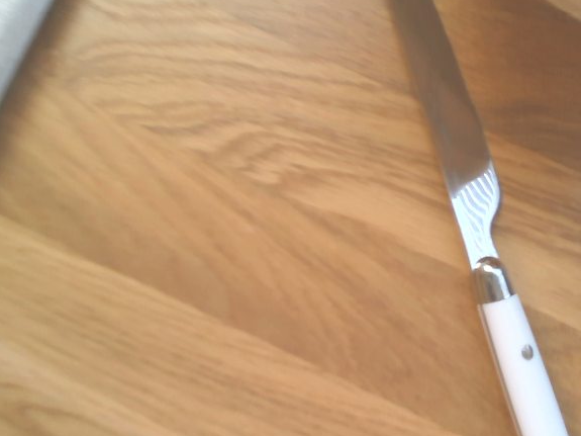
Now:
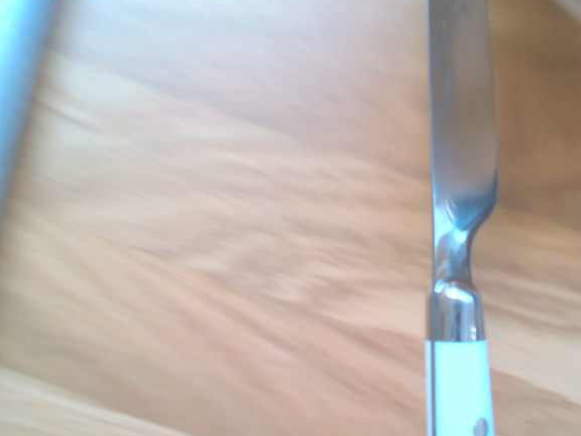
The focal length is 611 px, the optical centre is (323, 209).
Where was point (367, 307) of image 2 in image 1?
[335, 197]
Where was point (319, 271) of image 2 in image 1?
[297, 161]
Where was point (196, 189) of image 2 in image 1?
[195, 76]
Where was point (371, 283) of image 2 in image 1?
[340, 177]
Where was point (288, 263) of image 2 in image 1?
[270, 151]
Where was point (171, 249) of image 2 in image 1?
[167, 127]
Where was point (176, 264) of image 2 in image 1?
[170, 141]
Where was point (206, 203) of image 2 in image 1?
[203, 90]
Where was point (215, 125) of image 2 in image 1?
[218, 20]
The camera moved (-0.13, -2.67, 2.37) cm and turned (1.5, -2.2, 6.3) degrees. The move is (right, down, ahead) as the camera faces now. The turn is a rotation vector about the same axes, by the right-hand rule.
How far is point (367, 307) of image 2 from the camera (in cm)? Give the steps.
In image 1: (335, 197)
Lens distortion: small
Corrected for the turn = (335, 197) rotated by (-1.5, 2.2, -6.3) degrees = (358, 210)
Parallax in y = 210 - 307 = -97 px
Pixels from centre = 210 - 209 = 1 px
Depth = (focal length * move down - pixels from centre * move ahead) / parallax = (611 * (-2.67) - 1 * 2.37) / (-97) = (-1631.37 - 2.37) / (-97) = -1633.74 / (-97) = 16.8 cm
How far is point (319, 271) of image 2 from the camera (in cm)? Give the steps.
In image 1: (297, 161)
Lens distortion: small
Corrected for the turn = (297, 161) rotated by (-1.5, 2.2, -6.3) degrees = (316, 179)
Parallax in y = 179 - 271 = -92 px
Pixels from centre = 179 - 209 = -30 px
Depth = (focal length * move down - pixels from centre * move ahead) / parallax = (611 * (-2.67) - (-30) * 2.37) / (-92) = (-1631.37 - (-71.1)) / (-92) = -1560.27 / (-92) = 17.0 cm
